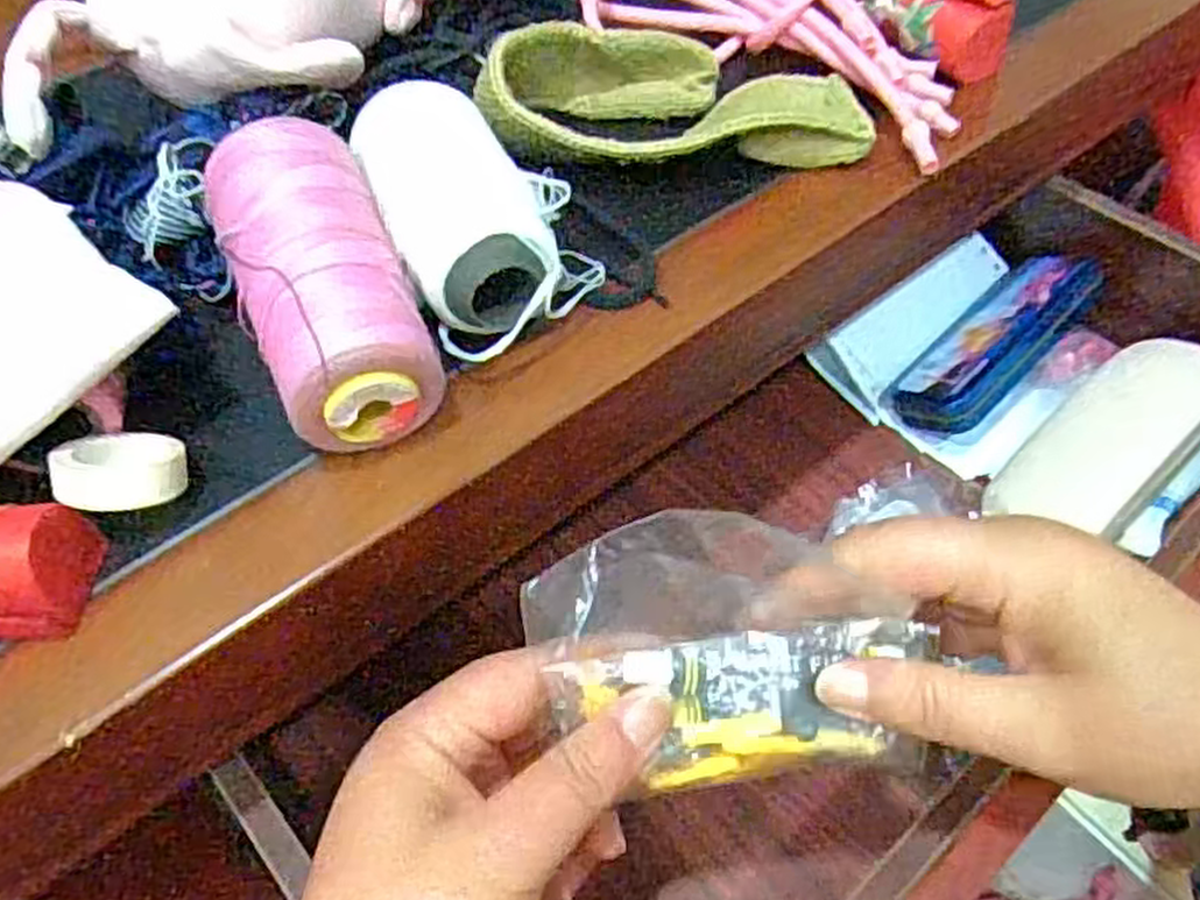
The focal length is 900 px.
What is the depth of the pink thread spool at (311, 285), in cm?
29.2
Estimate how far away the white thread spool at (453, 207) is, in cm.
32.5
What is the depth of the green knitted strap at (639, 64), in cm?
37.1
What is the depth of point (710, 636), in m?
0.258
